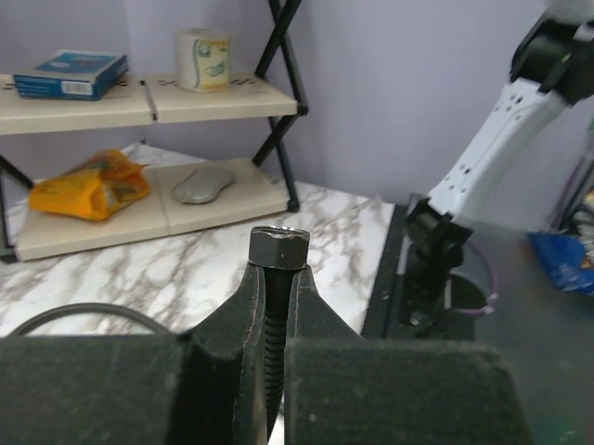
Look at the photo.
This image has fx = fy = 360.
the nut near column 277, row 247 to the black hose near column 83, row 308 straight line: 49.6 cm
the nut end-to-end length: 2.2 cm
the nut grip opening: 1.5 cm
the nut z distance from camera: 13.1 cm
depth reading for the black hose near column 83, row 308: 51.2 cm
